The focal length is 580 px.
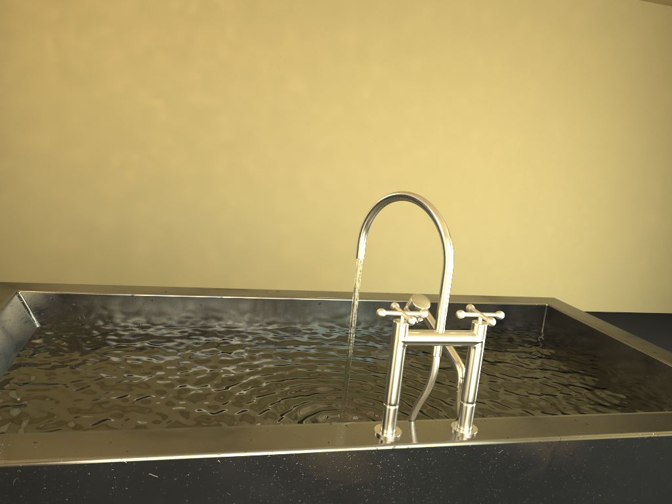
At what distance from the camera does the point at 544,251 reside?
5008 mm

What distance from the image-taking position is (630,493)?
1.25m

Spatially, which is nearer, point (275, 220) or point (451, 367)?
point (451, 367)

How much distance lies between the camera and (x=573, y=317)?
2.12m

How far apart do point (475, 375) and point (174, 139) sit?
3406 mm

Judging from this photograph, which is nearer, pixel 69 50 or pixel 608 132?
pixel 69 50

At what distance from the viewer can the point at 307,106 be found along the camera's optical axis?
168 inches

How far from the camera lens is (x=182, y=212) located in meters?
4.19

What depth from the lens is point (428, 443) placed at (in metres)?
1.10

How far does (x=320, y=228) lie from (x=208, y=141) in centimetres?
105

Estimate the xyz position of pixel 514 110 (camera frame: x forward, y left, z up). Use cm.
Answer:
(468, -143, 107)

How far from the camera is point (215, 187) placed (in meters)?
4.21

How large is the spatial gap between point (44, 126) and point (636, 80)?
182 inches

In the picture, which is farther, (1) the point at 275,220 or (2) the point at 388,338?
(1) the point at 275,220

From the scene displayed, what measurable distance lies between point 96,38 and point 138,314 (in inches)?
105

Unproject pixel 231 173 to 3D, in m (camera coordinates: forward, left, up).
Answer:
(4.22, 0.75, 0.50)

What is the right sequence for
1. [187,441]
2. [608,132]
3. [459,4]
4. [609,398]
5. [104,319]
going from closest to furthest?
1. [187,441]
2. [609,398]
3. [104,319]
4. [459,4]
5. [608,132]

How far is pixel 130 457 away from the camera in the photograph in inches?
37.8

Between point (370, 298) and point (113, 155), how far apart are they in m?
2.64

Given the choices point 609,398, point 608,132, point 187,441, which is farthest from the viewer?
point 608,132

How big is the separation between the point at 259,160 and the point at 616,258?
10.8 feet

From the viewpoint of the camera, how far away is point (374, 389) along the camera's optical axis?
5.26ft

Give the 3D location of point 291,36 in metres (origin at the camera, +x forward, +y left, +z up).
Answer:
(4.14, 0.32, 1.47)
